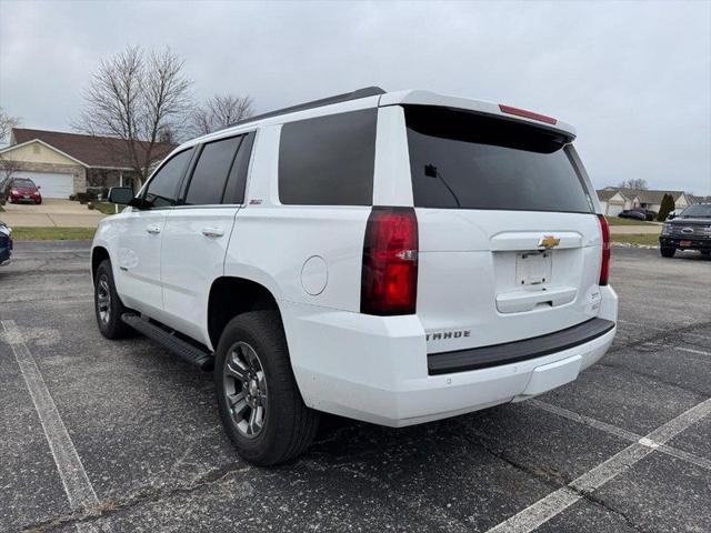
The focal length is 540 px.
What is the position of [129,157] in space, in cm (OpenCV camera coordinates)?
(-1271, -615, 3036)

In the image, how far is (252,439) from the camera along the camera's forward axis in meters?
2.89

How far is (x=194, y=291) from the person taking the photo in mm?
3471

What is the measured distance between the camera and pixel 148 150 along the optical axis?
29922 mm

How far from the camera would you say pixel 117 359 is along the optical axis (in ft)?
15.5

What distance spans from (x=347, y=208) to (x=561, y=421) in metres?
2.31

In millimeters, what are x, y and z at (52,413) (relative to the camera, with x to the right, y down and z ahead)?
(-1969, 957, 3514)

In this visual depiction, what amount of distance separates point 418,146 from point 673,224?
17561 millimetres

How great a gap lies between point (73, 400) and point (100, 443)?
0.80 meters

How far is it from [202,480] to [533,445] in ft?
6.37

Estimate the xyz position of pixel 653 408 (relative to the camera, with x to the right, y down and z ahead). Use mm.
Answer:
(2192, 1041, 3971)

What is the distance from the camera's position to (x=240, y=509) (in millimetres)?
2529

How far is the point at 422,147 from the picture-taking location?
250 cm

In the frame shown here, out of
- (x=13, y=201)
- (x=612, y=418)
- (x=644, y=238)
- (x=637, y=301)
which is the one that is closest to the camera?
(x=612, y=418)

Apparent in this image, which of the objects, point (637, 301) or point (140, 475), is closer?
point (140, 475)

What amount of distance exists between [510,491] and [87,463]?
7.32 feet

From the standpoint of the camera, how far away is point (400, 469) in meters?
2.95

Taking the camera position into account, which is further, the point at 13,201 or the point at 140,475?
the point at 13,201

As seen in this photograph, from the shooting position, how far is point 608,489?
9.16 feet

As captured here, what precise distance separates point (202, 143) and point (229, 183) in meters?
0.77

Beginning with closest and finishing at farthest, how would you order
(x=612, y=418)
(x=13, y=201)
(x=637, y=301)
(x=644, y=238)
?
(x=612, y=418) → (x=637, y=301) → (x=644, y=238) → (x=13, y=201)

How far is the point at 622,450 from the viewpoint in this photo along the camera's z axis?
325 centimetres

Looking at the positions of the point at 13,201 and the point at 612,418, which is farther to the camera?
the point at 13,201
